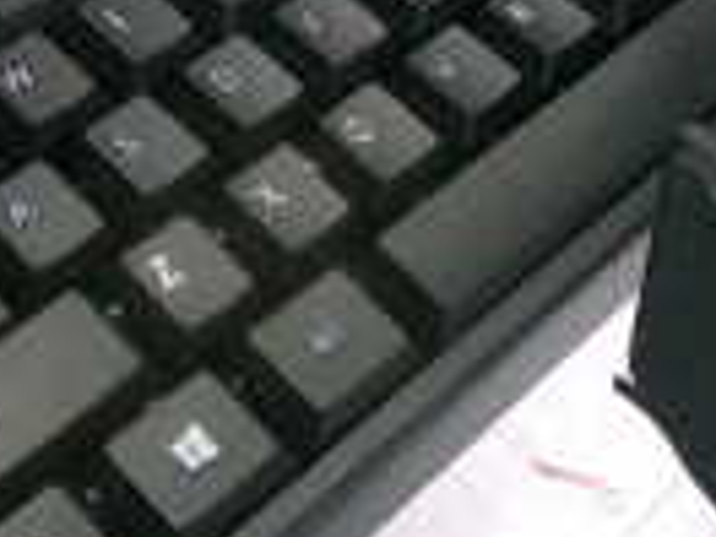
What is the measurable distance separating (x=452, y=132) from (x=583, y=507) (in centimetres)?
5.7

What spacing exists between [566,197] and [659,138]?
21mm

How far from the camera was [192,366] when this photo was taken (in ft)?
0.497

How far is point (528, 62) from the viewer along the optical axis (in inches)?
7.47

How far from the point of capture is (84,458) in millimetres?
143

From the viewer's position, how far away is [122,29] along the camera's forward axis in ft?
0.569

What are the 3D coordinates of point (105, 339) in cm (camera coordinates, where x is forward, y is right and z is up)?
(14.7, -3.2, -0.9)

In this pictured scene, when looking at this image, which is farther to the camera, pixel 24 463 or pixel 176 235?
pixel 176 235

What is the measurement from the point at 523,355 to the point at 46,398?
2.90 inches

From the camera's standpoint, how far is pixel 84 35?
0.174 m

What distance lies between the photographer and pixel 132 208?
16.0 cm

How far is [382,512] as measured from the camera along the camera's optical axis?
0.160 metres

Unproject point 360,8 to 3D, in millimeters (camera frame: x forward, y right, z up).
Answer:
(185, 0, 40)

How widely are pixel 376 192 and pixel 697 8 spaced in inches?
2.72

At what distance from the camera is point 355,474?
5.89 inches

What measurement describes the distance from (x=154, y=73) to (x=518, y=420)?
73 mm

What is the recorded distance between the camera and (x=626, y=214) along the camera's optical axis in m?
0.181

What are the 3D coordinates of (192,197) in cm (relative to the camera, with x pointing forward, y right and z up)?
(16.5, -2.4, 1.0)

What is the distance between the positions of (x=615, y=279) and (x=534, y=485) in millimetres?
40
